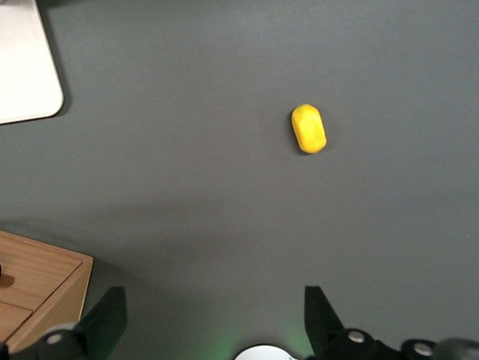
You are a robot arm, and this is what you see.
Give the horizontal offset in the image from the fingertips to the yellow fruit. Right by 5.2 inches.
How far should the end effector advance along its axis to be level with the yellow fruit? 13.6 inches.
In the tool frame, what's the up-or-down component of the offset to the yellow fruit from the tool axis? Up by 4.1 inches.
